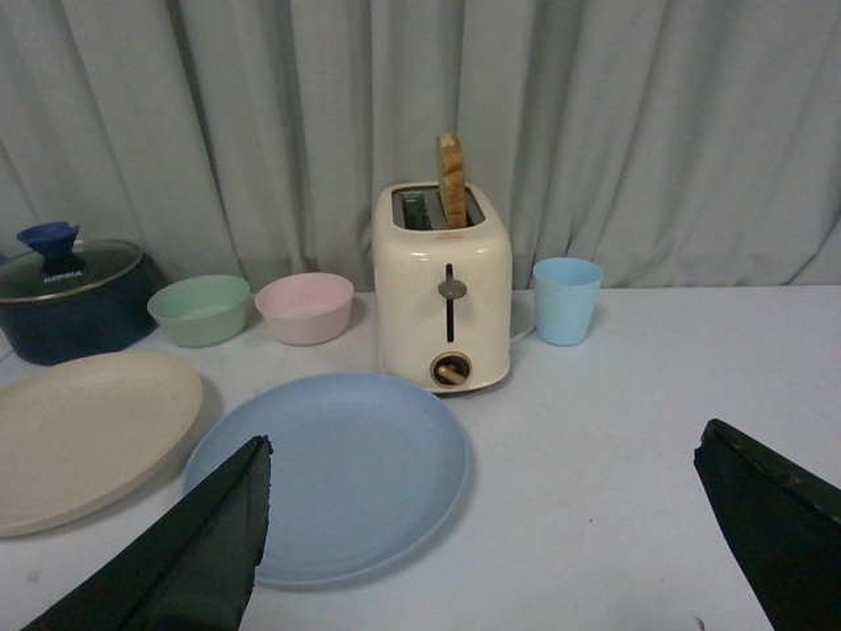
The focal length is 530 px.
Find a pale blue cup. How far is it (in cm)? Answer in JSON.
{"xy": [559, 295], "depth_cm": 56.4}
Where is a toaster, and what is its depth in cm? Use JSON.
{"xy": [442, 279], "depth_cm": 45.4}
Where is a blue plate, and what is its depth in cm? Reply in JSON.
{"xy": [372, 454], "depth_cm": 45.5}
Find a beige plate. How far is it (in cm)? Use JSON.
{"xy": [92, 426], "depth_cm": 49.3}
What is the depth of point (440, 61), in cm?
56.0
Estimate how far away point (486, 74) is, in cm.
55.0
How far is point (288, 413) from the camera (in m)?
0.498
